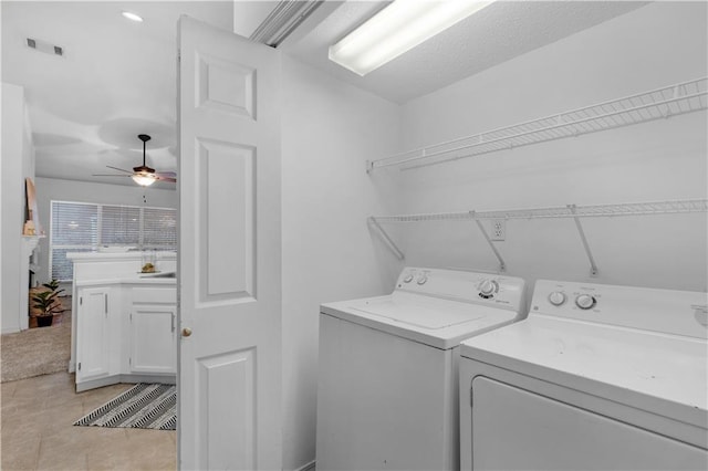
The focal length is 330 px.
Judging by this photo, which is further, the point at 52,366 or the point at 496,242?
the point at 52,366

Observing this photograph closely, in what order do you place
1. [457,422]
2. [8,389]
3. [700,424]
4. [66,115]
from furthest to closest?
[66,115]
[8,389]
[457,422]
[700,424]

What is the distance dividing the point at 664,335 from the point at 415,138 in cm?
162

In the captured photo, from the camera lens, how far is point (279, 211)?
1.59 metres

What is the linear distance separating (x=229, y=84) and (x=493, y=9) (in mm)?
1168

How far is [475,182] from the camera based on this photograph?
1915 mm

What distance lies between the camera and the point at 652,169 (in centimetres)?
136

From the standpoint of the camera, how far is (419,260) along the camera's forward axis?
2176mm

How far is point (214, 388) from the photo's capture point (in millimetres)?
1398

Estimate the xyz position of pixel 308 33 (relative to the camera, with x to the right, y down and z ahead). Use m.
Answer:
(-0.20, -0.89, 1.46)

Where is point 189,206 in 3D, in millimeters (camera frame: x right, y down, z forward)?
(-661, -118, 1343)

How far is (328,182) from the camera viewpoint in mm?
1899

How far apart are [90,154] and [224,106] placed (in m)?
5.85

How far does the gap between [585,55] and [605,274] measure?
1.00 metres

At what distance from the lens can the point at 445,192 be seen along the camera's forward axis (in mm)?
2057

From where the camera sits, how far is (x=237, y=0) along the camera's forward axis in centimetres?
173

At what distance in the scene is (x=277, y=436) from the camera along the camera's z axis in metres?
1.57

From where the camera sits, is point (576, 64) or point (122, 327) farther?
point (122, 327)

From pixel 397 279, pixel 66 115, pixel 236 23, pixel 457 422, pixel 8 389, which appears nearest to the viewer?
pixel 457 422

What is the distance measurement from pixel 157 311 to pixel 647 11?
3493 mm

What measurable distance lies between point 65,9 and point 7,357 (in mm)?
3215

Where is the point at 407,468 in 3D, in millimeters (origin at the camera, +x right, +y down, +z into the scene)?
(191, 829, 1188)

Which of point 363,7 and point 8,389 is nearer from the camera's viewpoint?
point 363,7
